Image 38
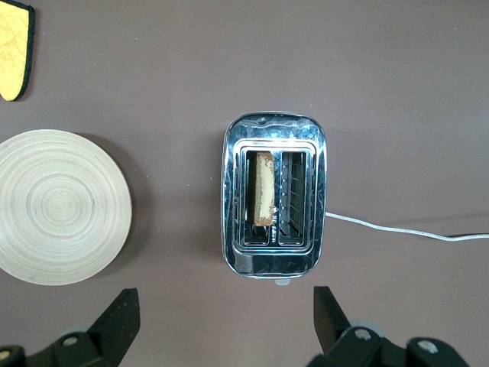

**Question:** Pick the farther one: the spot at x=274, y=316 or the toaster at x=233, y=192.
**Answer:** the spot at x=274, y=316

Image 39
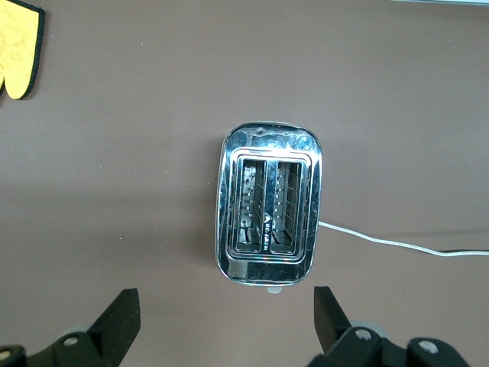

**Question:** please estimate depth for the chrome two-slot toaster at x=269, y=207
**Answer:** about 437 mm

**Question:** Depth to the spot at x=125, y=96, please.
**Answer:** about 595 mm

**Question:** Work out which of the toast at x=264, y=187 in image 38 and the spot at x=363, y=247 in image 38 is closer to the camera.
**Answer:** the toast at x=264, y=187 in image 38

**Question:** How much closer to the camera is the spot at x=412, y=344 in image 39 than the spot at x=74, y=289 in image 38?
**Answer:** 519 mm

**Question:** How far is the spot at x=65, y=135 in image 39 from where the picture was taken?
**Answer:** about 593 mm

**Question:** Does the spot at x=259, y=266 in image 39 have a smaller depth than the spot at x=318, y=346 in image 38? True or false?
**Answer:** true

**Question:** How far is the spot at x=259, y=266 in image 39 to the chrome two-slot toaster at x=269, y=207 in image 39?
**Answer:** about 92 mm

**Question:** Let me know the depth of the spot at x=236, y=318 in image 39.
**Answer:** about 637 mm

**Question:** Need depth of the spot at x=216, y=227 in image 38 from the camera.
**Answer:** about 615 mm

